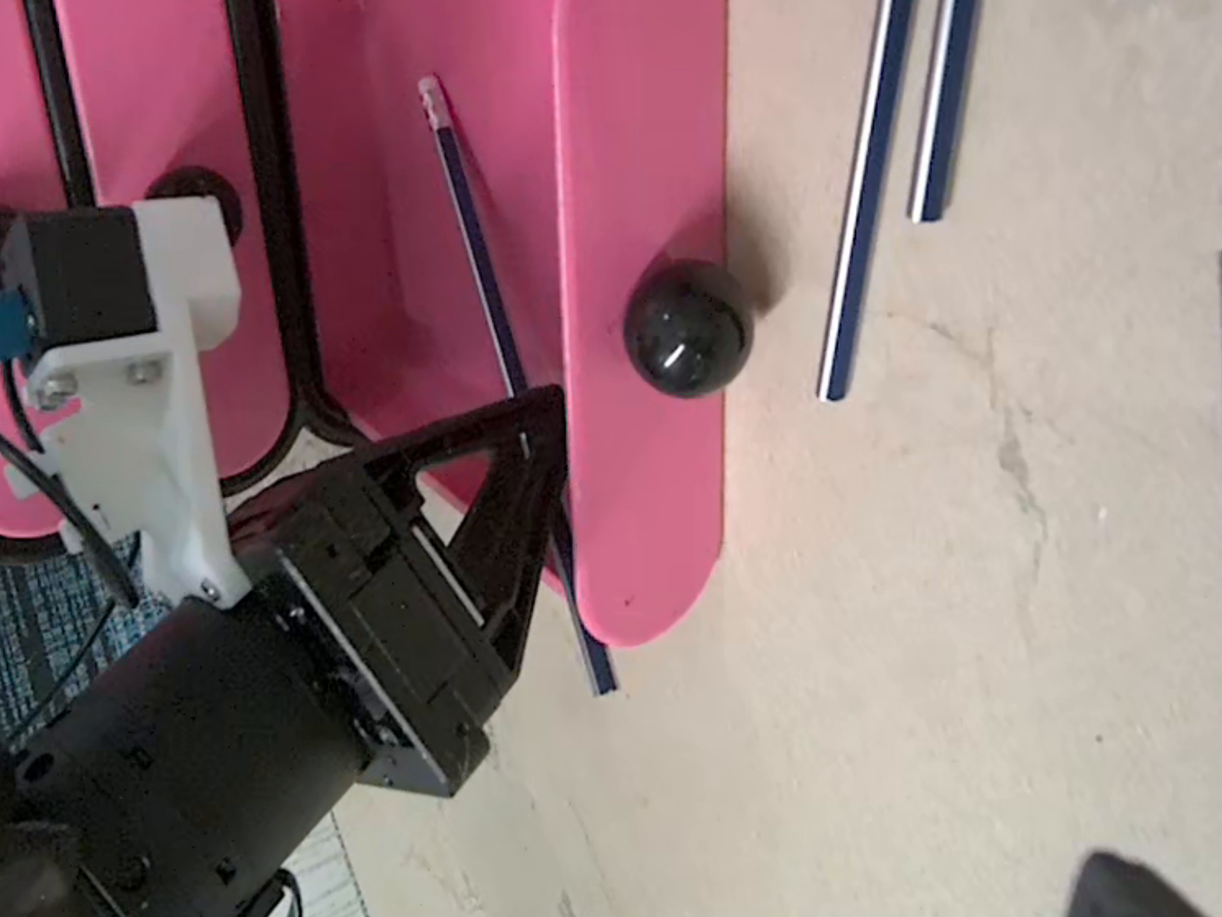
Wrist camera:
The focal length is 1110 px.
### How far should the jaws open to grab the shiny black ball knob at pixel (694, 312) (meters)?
0.030 meters.

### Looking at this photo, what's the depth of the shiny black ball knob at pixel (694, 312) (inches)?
10.0 inches.

